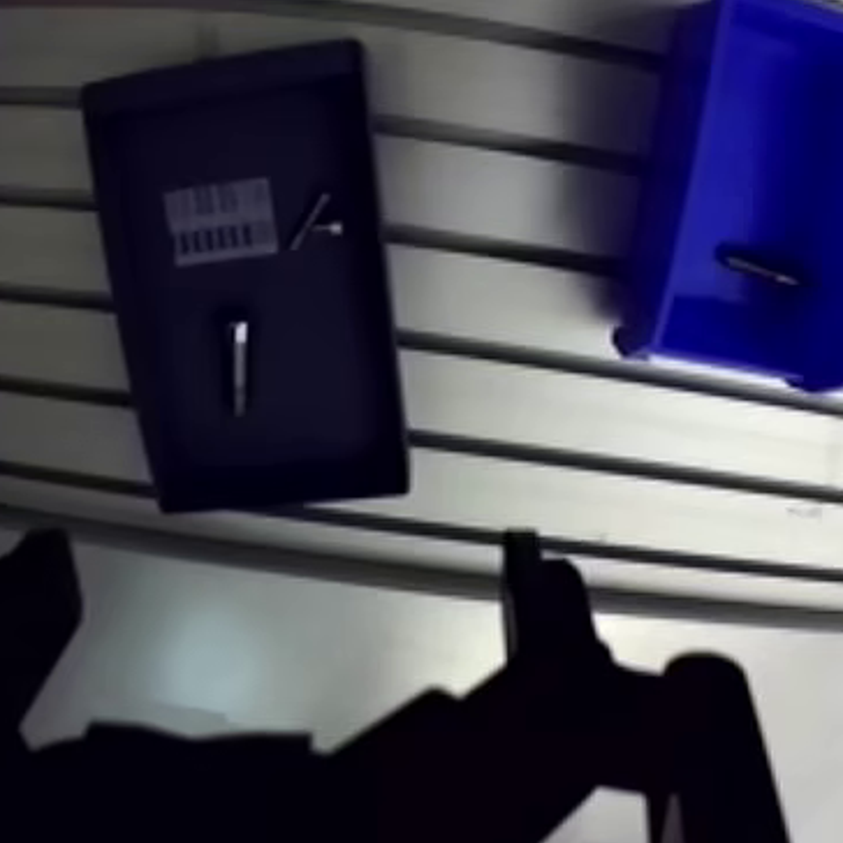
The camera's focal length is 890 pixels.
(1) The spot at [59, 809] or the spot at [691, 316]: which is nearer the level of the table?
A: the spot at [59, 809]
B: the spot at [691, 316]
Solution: B
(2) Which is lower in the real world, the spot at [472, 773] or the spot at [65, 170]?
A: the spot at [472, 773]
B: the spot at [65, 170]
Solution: B
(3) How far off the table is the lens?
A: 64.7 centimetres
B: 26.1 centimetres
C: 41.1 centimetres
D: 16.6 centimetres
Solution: C
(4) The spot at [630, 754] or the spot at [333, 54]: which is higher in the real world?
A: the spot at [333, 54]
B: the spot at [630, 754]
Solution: B
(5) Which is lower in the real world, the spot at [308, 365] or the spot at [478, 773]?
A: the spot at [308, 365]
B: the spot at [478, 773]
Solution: A
